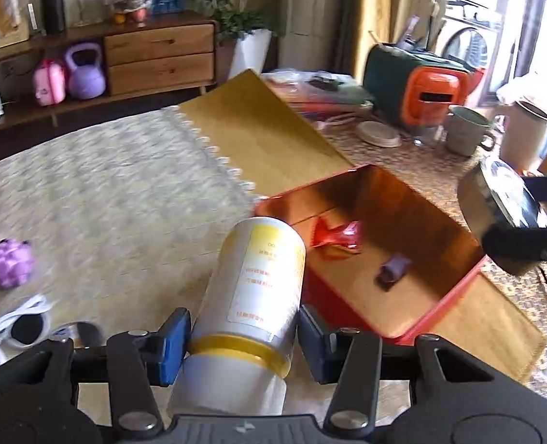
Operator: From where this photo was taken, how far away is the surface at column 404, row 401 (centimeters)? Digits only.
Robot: 26.1
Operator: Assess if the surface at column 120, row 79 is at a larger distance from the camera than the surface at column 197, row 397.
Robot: Yes
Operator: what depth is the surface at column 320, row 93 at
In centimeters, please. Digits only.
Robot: 63.8
